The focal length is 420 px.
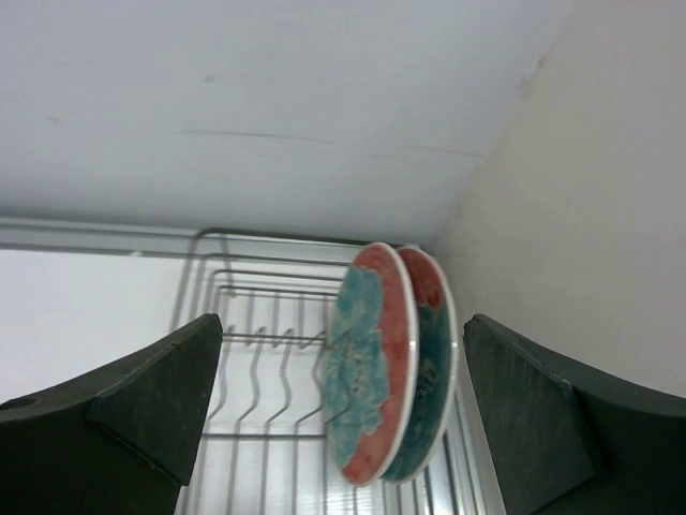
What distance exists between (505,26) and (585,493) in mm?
418

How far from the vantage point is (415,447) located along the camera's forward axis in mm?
309

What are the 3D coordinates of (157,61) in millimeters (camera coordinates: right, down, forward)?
(-182, -189, 392)

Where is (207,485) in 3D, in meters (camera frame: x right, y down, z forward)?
(-0.141, 0.218, 0.409)

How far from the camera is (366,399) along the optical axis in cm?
36.0

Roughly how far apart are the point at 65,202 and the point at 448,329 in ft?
1.640

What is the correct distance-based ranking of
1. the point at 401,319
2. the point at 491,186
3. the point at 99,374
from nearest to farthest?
the point at 99,374 < the point at 401,319 < the point at 491,186

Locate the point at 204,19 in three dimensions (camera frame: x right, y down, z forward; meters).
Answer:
(-0.128, -0.212, 0.364)

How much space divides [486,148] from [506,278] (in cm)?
16.2

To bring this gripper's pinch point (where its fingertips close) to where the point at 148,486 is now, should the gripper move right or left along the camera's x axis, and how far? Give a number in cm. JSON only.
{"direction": "left", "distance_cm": 4.3}

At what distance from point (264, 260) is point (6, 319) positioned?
0.286 meters

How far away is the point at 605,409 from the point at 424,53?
1.329 feet

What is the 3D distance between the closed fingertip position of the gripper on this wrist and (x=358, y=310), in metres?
0.266

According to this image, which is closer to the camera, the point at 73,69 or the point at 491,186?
the point at 73,69

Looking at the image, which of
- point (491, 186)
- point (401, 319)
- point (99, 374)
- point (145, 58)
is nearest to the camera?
point (99, 374)

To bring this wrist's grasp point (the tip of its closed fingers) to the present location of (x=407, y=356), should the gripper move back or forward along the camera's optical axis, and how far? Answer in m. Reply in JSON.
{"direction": "forward", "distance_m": 0.154}

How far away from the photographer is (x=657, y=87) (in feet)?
0.960

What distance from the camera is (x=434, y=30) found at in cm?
38.7

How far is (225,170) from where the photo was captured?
0.510 metres

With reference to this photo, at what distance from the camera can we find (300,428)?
455 mm

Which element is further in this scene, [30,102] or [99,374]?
[30,102]

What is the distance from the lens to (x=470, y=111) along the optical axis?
0.464 metres

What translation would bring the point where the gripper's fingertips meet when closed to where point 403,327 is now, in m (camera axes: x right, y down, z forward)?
(0.042, 0.027, 0.169)

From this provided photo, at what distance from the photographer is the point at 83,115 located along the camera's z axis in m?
0.433

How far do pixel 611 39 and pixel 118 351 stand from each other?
55.3 cm

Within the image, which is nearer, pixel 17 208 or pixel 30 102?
pixel 30 102

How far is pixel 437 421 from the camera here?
29.9 cm
